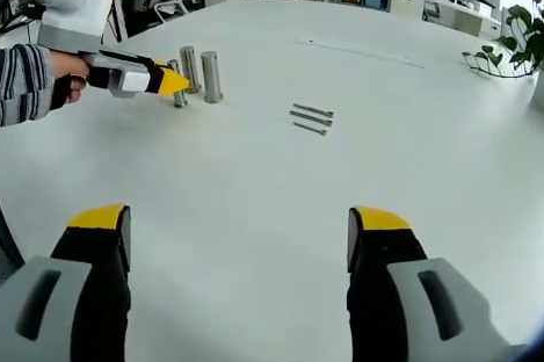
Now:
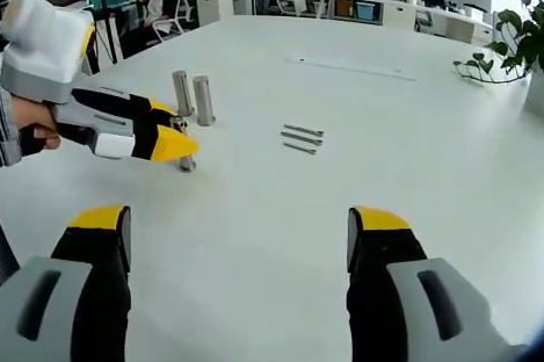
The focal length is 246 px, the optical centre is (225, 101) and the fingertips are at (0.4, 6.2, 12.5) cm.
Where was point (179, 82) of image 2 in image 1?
[186, 58]
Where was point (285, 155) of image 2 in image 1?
[293, 135]
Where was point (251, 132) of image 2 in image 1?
[259, 111]
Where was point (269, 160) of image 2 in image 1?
[277, 140]
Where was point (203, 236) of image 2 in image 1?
[207, 216]
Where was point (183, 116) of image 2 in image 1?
[189, 93]
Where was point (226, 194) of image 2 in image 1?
[232, 173]
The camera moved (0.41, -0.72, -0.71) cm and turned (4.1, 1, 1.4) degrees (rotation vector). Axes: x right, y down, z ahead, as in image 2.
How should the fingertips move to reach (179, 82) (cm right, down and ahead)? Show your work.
Same point in image 1: (186, 58)
Lens distortion: small
With the camera's turn undone = (186, 58) rotated by (-4.1, -1, -1.4) degrees = (181, 77)
Shift in y = 77 - 82 = -5 px, too small to triangulate
Estimated depth ≈ 33.8 cm
Right of the camera ≈ -6.5 cm
Down from the camera ≈ -2.6 cm
Offset = (right, down, depth) - fingertips = (-6.5, -2.6, 33.8) - (0.4, 6.2, 12.5) = (-6.9, -8.8, 21.3) cm
Would the fingertips close on that exact spot? no
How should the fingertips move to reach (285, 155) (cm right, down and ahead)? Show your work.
Same point in image 1: (293, 135)
Lens distortion: small
With the camera's turn undone = (293, 135) rotated by (-4.1, -1, -1.4) degrees = (290, 151)
Shift in x = 290 - 285 = 5 px, too small to triangulate
Estimated depth ≈ 26.0 cm
Right of the camera ≈ 6.5 cm
Down from the camera ≈ 5.9 cm
Offset = (right, down, depth) - fingertips = (6.5, 5.9, 26.0) - (0.4, 6.2, 12.5) = (6.1, -0.3, 13.5) cm
Would the fingertips close on that exact spot? no
